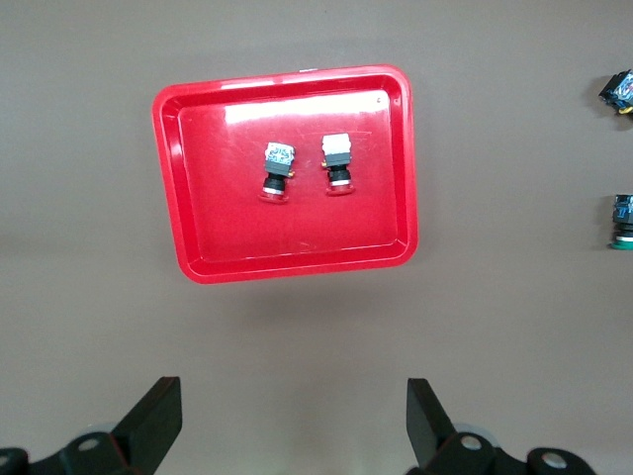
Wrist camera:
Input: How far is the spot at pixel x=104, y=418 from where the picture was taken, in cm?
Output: 60.7 centimetres
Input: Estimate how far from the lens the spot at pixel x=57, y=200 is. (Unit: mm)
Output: 531 millimetres
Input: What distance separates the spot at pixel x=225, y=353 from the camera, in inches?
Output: 23.1 inches
